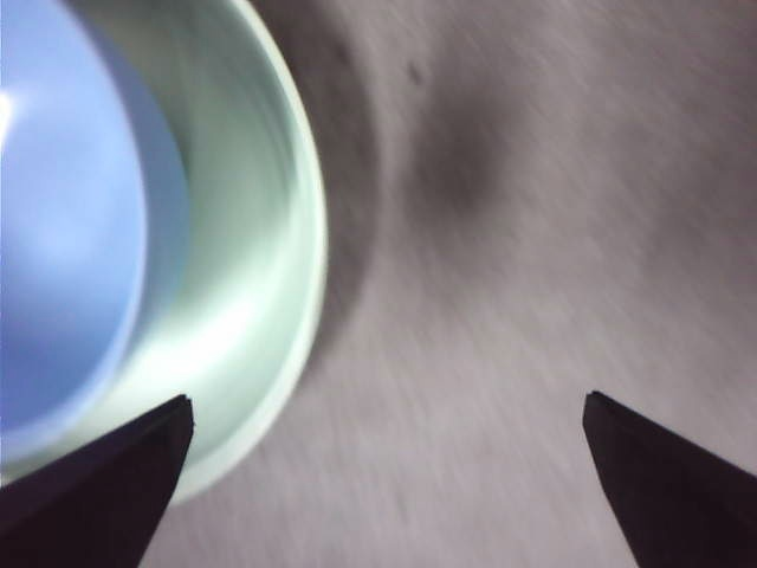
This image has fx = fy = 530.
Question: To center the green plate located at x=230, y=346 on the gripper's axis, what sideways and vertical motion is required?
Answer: You'd move 6.0 centimeters left and 2.2 centimeters down.

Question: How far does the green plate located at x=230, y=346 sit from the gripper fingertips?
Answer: 9.7 centimeters in a straight line.

